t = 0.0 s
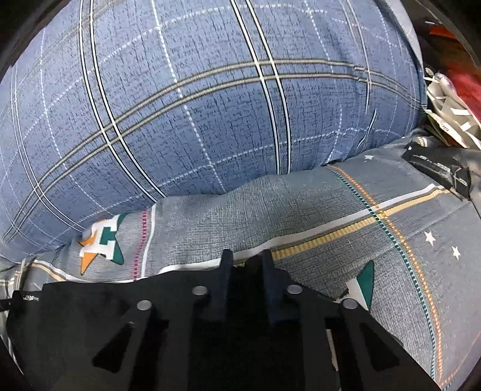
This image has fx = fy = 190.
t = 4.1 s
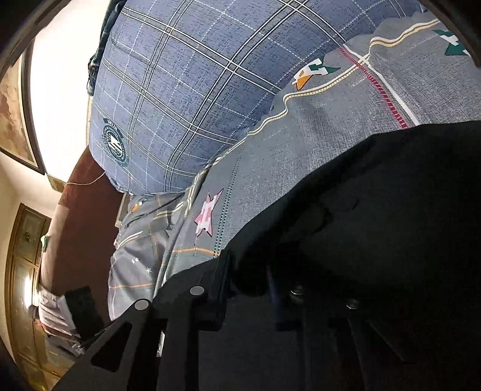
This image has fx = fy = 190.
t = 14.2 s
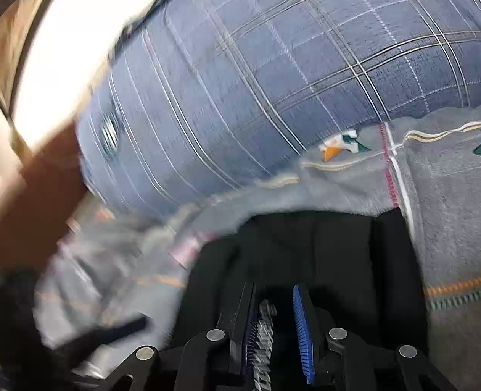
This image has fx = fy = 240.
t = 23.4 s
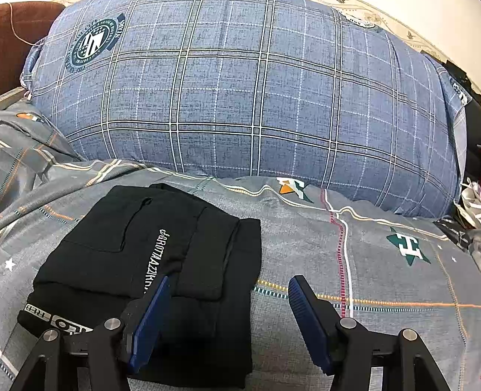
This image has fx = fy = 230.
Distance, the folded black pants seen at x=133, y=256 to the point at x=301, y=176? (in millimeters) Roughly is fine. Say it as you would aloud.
Three hundred seventy-nine millimetres
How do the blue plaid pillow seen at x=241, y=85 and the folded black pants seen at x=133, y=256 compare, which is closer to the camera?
The folded black pants
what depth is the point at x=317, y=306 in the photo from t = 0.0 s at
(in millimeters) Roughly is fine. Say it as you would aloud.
Sixty-six millimetres
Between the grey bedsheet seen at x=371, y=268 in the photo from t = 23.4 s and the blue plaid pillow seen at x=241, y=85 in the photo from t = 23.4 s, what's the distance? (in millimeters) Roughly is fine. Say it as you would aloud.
Three hundred eighty-two millimetres
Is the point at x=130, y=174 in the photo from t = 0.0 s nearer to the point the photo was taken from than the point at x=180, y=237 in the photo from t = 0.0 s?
No
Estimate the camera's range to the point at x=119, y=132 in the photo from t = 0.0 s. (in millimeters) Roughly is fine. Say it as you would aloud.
One hundred forty millimetres
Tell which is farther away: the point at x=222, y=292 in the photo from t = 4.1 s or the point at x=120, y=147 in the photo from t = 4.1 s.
The point at x=120, y=147 in the photo from t = 4.1 s
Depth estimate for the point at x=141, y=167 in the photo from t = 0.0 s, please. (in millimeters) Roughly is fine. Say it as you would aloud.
One hundred sixty-eight millimetres
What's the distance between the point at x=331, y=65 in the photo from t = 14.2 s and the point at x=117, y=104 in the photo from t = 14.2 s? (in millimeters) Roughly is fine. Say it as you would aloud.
Four hundred ninety-six millimetres
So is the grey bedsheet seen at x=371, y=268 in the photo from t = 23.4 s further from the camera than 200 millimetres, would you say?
Yes
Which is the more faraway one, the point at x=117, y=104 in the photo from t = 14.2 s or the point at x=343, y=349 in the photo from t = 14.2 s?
The point at x=117, y=104 in the photo from t = 14.2 s
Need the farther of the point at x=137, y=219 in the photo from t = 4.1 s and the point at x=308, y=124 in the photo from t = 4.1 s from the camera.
The point at x=137, y=219 in the photo from t = 4.1 s
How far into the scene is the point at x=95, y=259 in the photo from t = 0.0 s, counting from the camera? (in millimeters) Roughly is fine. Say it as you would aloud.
One hundred forty-nine millimetres
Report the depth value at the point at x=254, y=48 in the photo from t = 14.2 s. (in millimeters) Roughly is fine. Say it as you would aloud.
Three hundred forty-two millimetres
